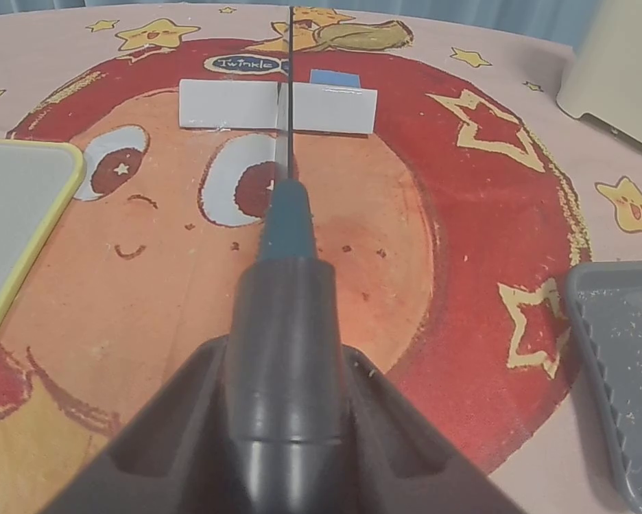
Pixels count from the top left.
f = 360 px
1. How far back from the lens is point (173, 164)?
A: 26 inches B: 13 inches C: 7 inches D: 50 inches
C
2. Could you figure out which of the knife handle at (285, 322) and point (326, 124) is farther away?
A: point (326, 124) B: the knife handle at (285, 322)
A
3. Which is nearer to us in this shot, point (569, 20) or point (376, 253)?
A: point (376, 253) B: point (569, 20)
A
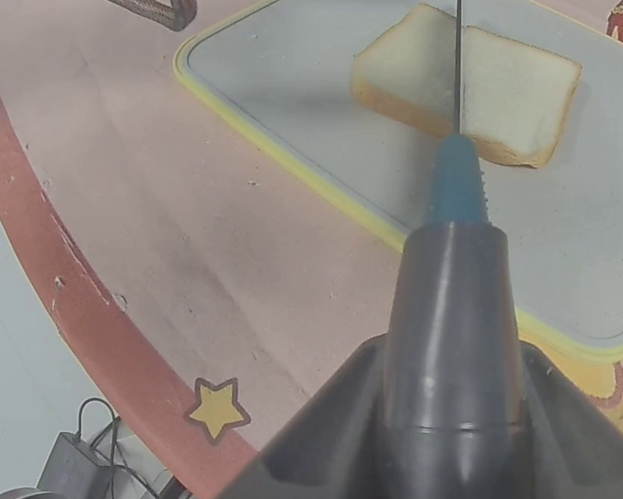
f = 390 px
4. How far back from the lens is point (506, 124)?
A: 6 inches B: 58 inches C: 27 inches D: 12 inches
A
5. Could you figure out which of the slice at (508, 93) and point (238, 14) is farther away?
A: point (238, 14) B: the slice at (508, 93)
A
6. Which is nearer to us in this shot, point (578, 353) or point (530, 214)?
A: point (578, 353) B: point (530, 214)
A
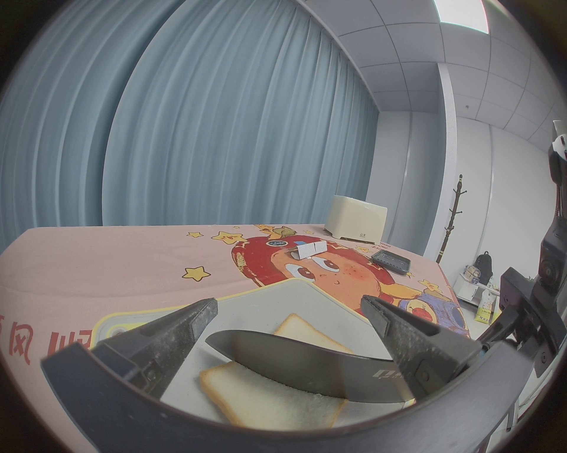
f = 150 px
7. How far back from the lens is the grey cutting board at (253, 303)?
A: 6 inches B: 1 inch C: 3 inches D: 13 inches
A
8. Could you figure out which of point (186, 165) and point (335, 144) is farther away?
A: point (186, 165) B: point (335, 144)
B
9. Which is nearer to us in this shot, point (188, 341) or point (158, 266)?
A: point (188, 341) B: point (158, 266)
A
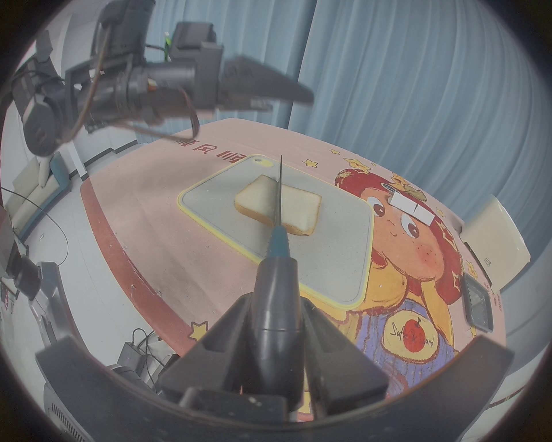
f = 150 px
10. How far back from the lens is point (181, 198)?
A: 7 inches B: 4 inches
A
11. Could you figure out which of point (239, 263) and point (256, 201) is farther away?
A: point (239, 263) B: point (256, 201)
B
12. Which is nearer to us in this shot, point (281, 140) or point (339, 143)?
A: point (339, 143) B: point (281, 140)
B
